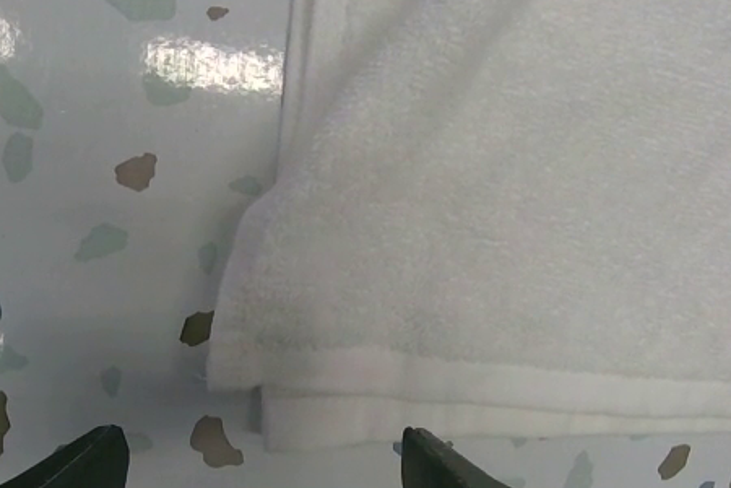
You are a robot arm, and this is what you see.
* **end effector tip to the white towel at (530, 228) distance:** 107 mm.
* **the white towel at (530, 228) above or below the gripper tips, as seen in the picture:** Above.
